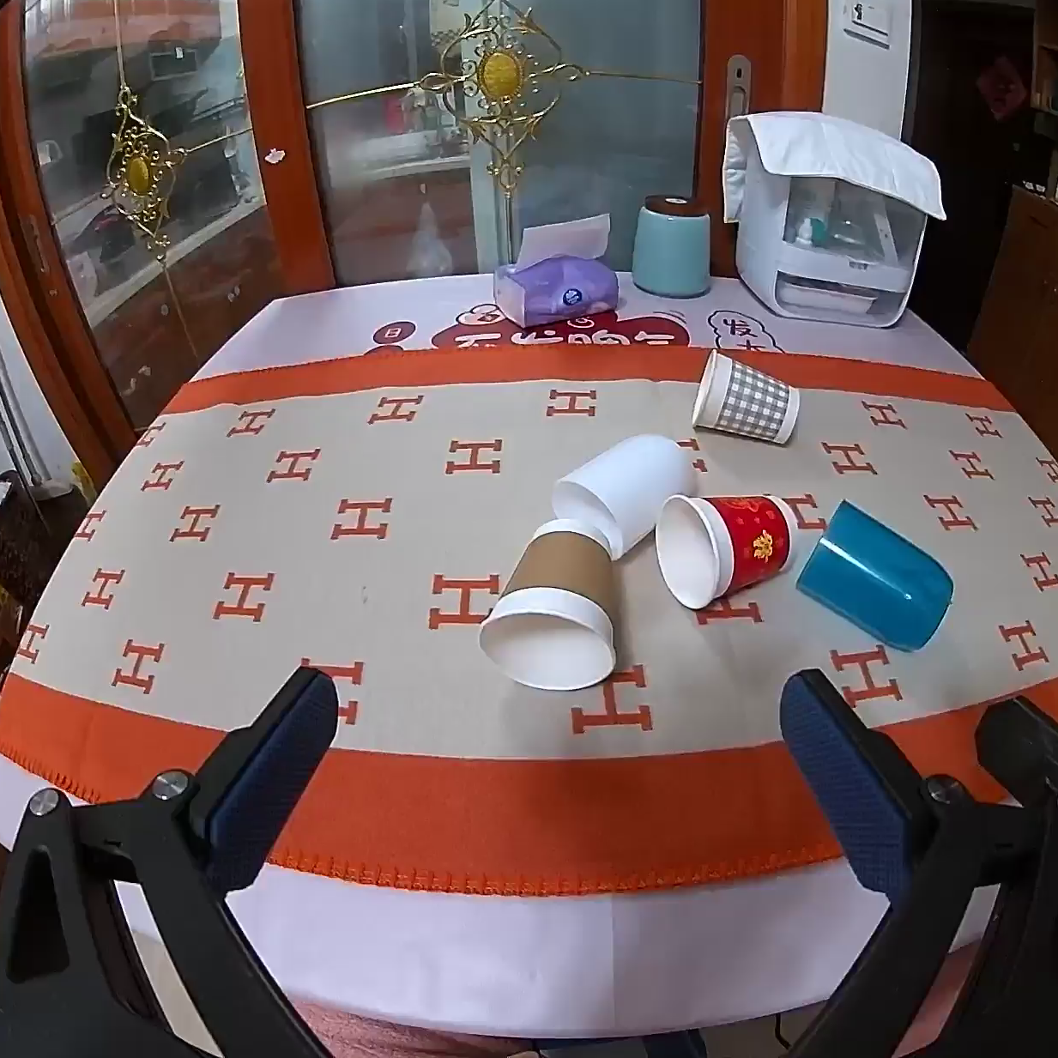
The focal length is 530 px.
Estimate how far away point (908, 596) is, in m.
0.277
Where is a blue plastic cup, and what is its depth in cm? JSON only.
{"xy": [862, 571], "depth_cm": 29.3}
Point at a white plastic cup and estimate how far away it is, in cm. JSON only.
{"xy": [619, 490], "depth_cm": 33.5}
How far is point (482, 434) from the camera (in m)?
0.462
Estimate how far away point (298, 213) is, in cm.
66.1
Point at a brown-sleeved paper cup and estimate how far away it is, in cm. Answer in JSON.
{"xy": [557, 645], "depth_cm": 30.7}
